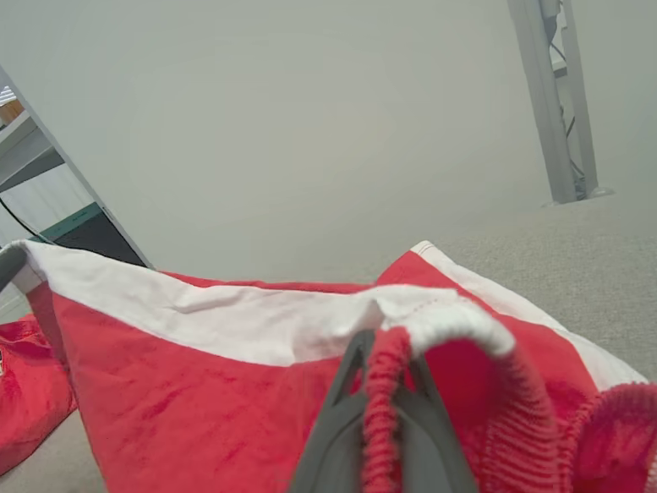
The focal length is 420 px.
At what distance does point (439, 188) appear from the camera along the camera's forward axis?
2.296 feet

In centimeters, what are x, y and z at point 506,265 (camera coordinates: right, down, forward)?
(13.1, 1.4, 29.7)

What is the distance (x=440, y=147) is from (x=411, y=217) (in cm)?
13.4

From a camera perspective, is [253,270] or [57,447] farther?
[253,270]

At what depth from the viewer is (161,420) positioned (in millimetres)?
179

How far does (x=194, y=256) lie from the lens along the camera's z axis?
1.049 metres

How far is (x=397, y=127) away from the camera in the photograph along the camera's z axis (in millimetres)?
688

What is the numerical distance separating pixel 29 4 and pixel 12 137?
0.344 m

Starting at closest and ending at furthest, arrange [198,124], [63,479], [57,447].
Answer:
[63,479]
[57,447]
[198,124]

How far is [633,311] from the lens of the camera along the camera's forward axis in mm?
198

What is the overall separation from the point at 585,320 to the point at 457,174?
498mm

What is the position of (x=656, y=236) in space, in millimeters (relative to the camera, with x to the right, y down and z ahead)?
(212, -8, 248)

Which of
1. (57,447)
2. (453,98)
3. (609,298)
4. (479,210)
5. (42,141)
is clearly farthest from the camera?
(42,141)

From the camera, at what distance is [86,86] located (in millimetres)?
927

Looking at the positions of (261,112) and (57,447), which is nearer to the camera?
(57,447)

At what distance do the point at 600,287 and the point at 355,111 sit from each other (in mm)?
548

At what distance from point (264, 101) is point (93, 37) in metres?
0.359

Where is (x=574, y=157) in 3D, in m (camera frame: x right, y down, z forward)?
(0.363, -0.133, 0.597)

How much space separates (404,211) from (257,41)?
362mm

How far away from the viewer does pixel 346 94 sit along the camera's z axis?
27.63 inches

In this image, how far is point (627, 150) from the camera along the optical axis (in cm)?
55.9

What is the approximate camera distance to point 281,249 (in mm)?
918

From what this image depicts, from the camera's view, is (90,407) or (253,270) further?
(253,270)
